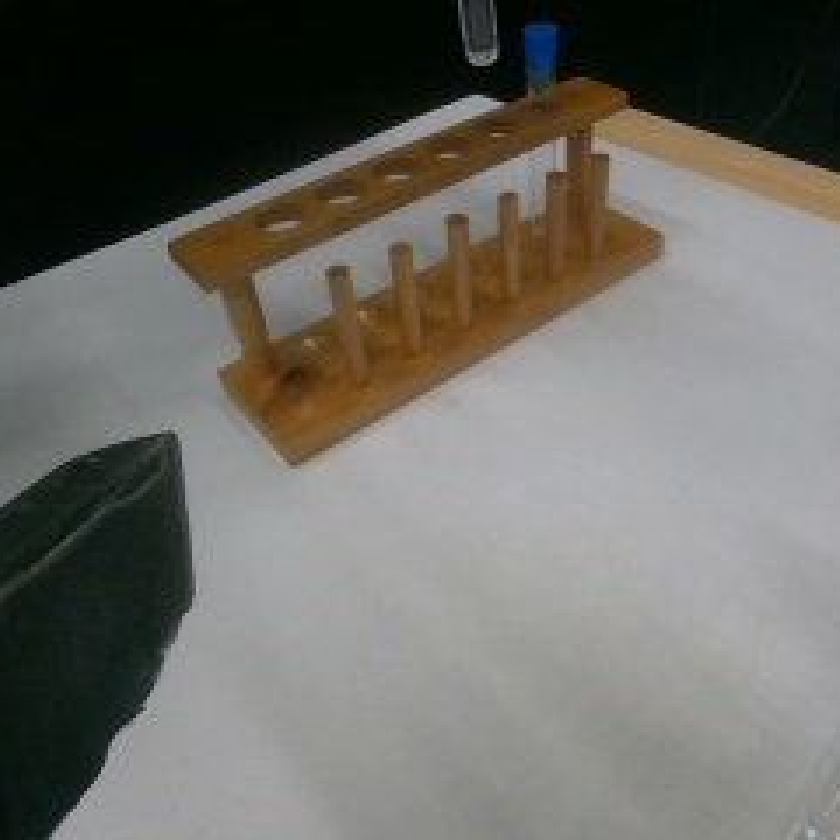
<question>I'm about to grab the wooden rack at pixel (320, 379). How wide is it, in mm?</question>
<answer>roughly 103 mm</answer>
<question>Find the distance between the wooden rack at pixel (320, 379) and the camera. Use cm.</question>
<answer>roughly 34.7 cm</answer>
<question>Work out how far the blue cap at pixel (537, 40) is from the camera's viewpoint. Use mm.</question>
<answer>roughly 359 mm</answer>
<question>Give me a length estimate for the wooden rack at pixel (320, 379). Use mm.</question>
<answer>roughly 195 mm</answer>
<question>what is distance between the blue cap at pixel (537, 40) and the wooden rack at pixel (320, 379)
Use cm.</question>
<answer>roughly 19.1 cm</answer>
